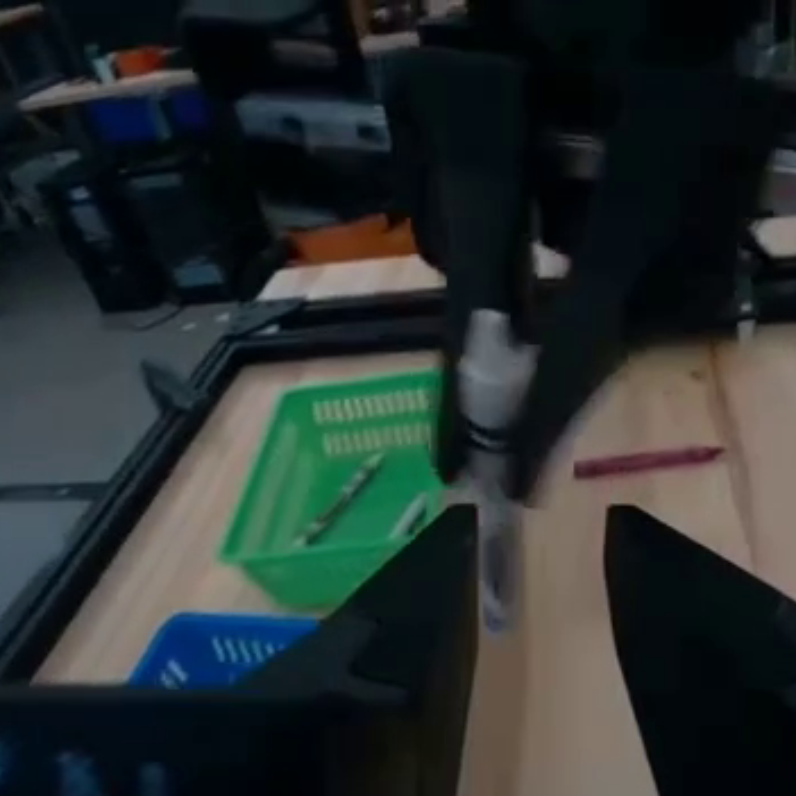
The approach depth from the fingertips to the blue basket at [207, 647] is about 0.186 metres.
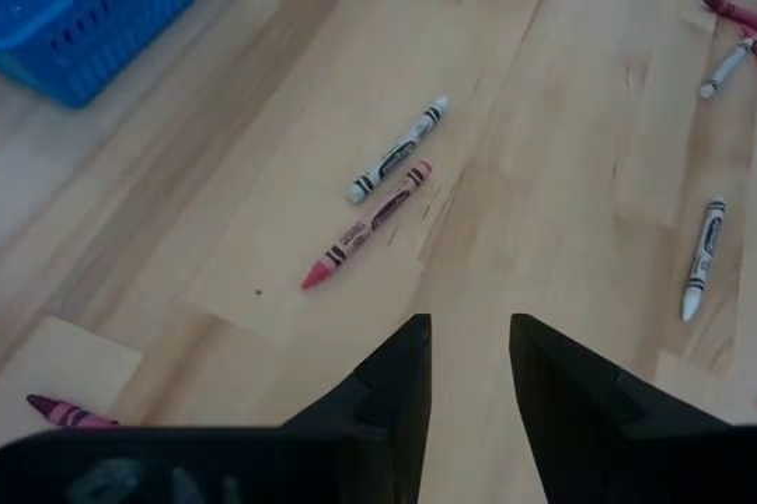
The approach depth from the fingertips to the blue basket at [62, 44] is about 0.100 metres.
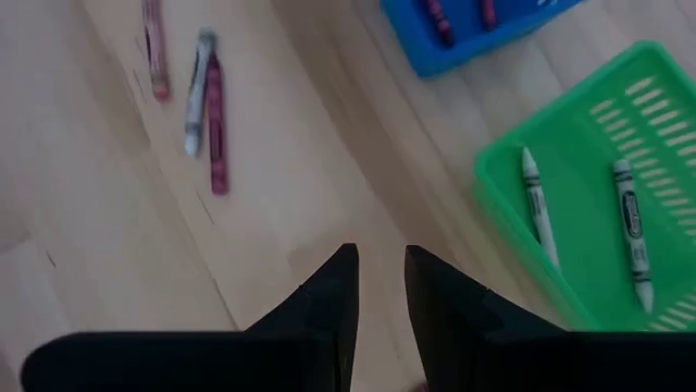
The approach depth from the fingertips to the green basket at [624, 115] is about 0.112 metres.
